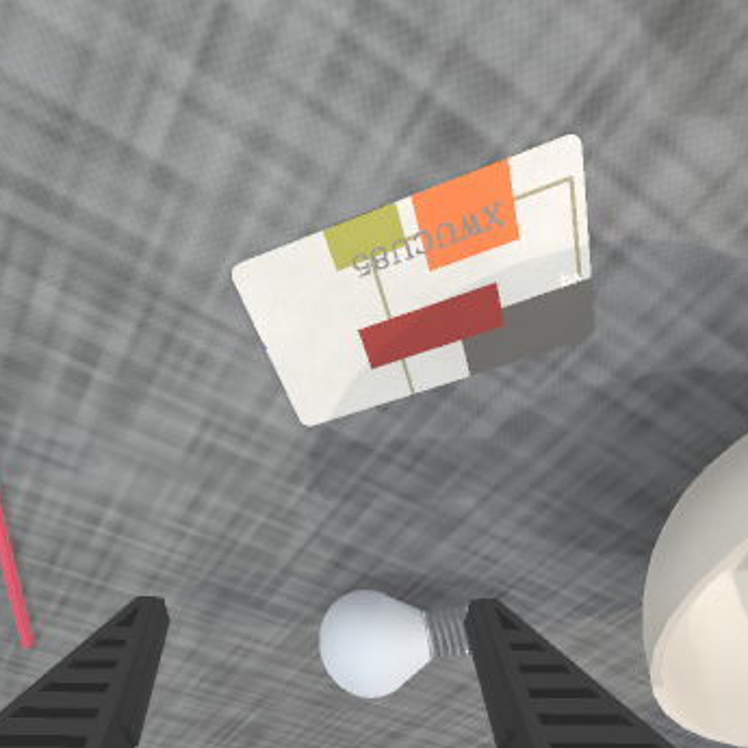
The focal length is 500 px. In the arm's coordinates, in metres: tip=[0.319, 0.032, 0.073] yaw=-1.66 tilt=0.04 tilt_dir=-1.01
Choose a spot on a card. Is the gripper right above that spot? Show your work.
Card: pixel (428, 285)
Spot straight below the gripper: (310, 458)
Error right in the picture ~ 0.031 m
Error up in the picture ~ 0.058 m
Picture right, in the arm's axes = (cos(yaw), sin(yaw)) = (cos(-1.66), sin(-1.66)) = (-0.089, -0.996)
Picture up, in the arm's axes = (-sin(yaw), cos(yaw)) = (0.996, -0.089)
Move = error right * picture right + error up * picture up = 0.031 * (-0.089, -0.996) + 0.058 * (0.996, -0.089) = (0.055, -0.036) m
Goal = tip + move = (0.319, 0.032) + (0.055, -0.036) = (0.374, -0.004) m
Distance to move = sqrt(0.055**2 + (-0.036)**2) = 0.066 m
Lined up (within 0.02 m)? 0.066 >= 0.02, so no
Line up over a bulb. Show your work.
Bulb: pixel (384, 640)
Spot straight below the gripper: (310, 458)
Error right in the picture ~ 0.024 m
Error up in the picture ~ -0.059 m
Picture right, in the arm's axes = (cos(yaw), sin(yaw)) = (cos(-1.66), sin(-1.66)) = (-0.089, -0.996)
Picture up, in the arm's axes = (-sin(yaw), cos(yaw)) = (0.996, -0.089)
Move = error right * picture right + error up * picture up = 0.024 * (-0.089, -0.996) + (-0.059) * (0.996, -0.089) = (-0.061, -0.019) m
Goal = tip + move = (0.319, 0.032) + (-0.061, -0.019) = (0.258, 0.013) m
Distance to move = sqrt((-0.061)**2 + (-0.019)**2) = 0.064 m
Lined up to begin with (within 0.02 m)? 0.064 >= 0.02, so no
